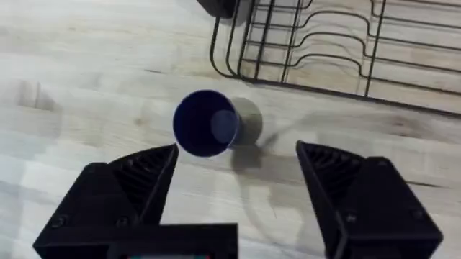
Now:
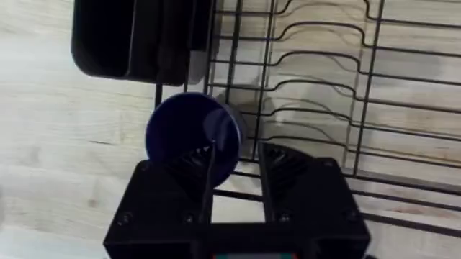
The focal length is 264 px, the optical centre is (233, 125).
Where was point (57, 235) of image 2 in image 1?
[104, 149]
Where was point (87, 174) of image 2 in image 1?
[138, 97]
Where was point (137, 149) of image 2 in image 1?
[183, 77]
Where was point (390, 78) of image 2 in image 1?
[398, 23]
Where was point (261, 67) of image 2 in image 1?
[293, 13]
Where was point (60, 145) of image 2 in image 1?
[118, 72]
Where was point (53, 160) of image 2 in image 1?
[111, 85]
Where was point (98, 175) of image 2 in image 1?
[147, 98]
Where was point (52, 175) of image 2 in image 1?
[107, 97]
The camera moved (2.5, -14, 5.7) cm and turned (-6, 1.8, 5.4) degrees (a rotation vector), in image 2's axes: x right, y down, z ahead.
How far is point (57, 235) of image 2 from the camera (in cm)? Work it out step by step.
Match in image 1: (104, 149)
Lens distortion: small
With the camera's turn undone = (104, 149) rotated by (6, -1.8, -5.4) degrees = (96, 134)
Disparity in y = 134 - 235 = -101 px
Pixels from centre = 134 - 125 = 9 px
Depth = (focal length * move down - pixels from centre * move ahead) / disparity = (264 * (-14) - 9 * 5.7) / (-101) = (-3696 - 51.3) / (-101) = -3747.3 / (-101) = 37.1 cm
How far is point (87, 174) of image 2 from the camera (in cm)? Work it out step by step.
Match in image 1: (138, 97)
Lens distortion: small
With the camera's turn undone = (138, 97) rotated by (6, -1.8, -5.4) degrees = (123, 78)
Disparity in y = 78 - 174 = -96 px
Pixels from centre = 78 - 125 = -47 px
Depth = (focal length * move down - pixels from centre * move ahead) / disparity = (264 * (-14) - (-47) * 5.7) / (-96) = (-3696 - (-267.9)) / (-96) = -3428.1 / (-96) = 35.7 cm
